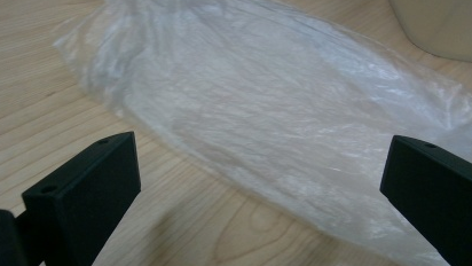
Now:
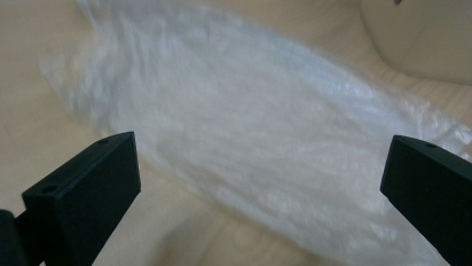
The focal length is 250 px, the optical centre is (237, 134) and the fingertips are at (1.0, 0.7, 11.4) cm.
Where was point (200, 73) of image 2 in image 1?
[216, 50]
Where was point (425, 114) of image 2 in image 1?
[455, 97]
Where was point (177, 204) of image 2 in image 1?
[192, 183]
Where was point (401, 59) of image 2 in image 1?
[428, 39]
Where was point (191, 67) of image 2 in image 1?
[207, 43]
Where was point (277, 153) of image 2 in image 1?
[297, 134]
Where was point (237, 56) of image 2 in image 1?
[255, 32]
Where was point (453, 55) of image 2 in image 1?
out of view
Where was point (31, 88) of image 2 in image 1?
[43, 61]
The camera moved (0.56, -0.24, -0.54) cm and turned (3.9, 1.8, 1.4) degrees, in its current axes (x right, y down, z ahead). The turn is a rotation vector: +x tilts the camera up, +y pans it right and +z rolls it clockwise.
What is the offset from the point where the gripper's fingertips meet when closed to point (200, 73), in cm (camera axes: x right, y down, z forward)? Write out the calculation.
Match in image 1: (216, 50)
Lens distortion: small
Corrected for the turn = (216, 50) rotated by (-3.9, -1.8, -1.4) degrees = (207, 69)
Parallax in x = 207 - 200 = 7 px, too small to triangulate
Depth ≈ 18.6 cm
Right of the camera = (x - centre x) × depth / focal length = (200 - 237) × 18.6 / 250 = -2.8 cm
Down from the camera = (y - centre y) × depth / focal length = (73 - 134) × 18.6 / 250 = -4.5 cm
From the fingertips = (right, down, depth) - fingertips = (-2.8, -4.5, 18.6) - (1.0, 0.7, 11.4) = (-3.8, -5.2, 7.2) cm
Between the fingers? no
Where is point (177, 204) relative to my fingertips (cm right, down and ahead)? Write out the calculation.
Match in image 1: (192, 183)
Lens distortion: small
Corrected for the turn = (192, 183) rotated by (-3.9, -1.8, -1.4) degrees = (184, 203)
Parallax in x = 184 - 177 = 7 px, too small to triangulate
Depth ≈ 12.2 cm
Right of the camera = (x - centre x) × depth / focal length = (177 - 237) × 12.2 / 250 = -2.9 cm
Down from the camera = (y - centre y) × depth / focal length = (204 - 134) × 12.2 / 250 = 3.4 cm
From the fingertips = (right, down, depth) - fingertips = (-2.9, 3.4, 12.2) - (1.0, 0.7, 11.4) = (-3.9, 2.7, 0.8) cm
Between the fingers? no
